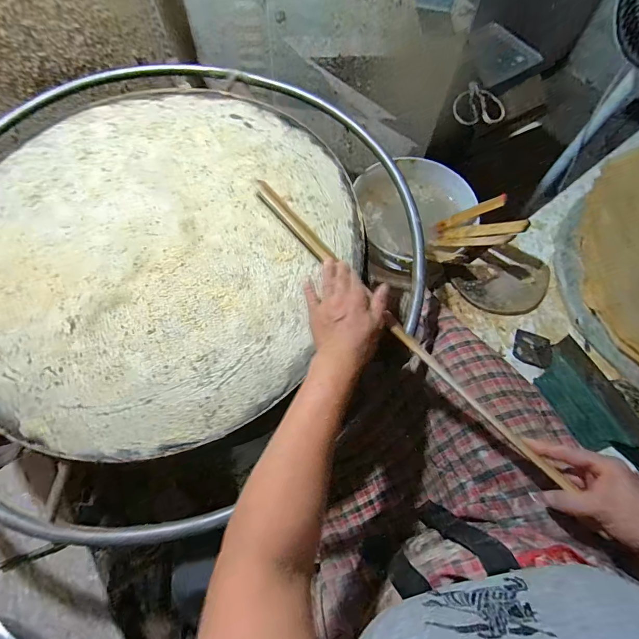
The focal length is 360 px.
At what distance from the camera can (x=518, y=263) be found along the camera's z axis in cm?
74.6

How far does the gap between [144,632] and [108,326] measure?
48.4cm

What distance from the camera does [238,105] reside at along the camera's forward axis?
64.5cm

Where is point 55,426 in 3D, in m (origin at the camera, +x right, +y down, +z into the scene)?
(-0.332, 0.134, 0.443)

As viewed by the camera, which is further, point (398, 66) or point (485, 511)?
point (398, 66)

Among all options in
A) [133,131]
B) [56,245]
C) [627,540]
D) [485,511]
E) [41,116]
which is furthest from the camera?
[41,116]

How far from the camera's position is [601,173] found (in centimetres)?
80.7

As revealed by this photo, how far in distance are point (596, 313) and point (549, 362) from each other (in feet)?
0.442

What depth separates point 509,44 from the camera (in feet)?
3.867

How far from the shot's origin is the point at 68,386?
1.508ft

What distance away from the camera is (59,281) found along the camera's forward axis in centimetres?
50.6

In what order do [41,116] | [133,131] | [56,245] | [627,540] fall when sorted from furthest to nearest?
1. [41,116]
2. [133,131]
3. [56,245]
4. [627,540]

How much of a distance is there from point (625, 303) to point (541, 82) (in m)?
0.824

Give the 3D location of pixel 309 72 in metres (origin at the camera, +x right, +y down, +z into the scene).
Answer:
(-0.026, -0.584, 0.835)

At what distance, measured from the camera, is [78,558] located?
574 mm

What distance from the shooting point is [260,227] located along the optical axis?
21.63 inches

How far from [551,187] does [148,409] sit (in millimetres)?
1333

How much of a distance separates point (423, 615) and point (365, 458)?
0.409m

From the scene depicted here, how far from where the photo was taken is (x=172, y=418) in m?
0.451

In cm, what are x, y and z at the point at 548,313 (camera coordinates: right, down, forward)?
(43.8, -1.3, 71.1)

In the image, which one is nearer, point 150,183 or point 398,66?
point 150,183

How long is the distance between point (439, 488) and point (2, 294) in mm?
693

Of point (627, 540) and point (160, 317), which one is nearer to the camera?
point (627, 540)
